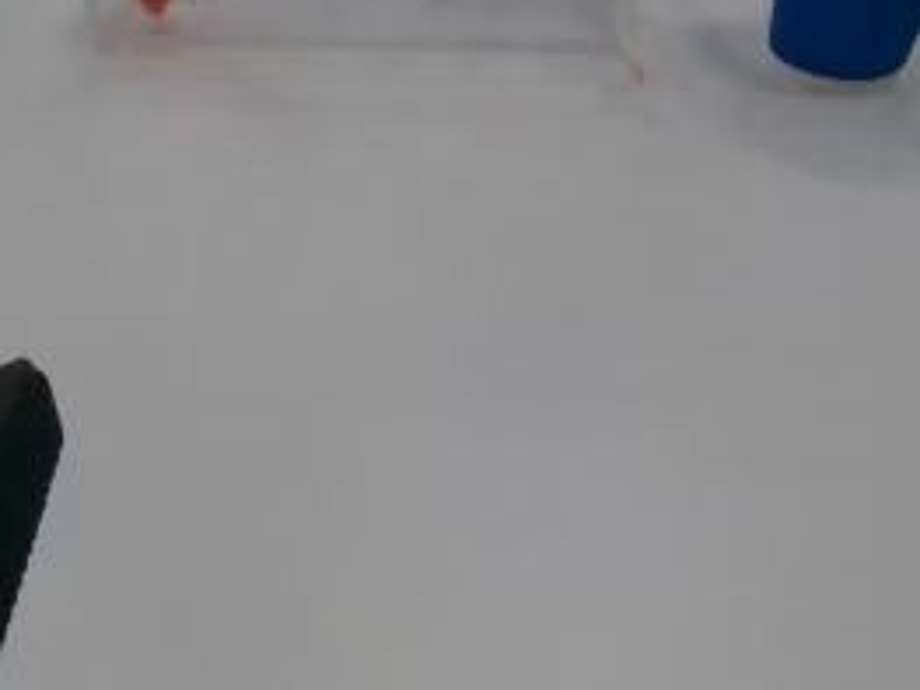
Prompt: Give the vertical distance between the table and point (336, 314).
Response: Approx. 0.000 metres.

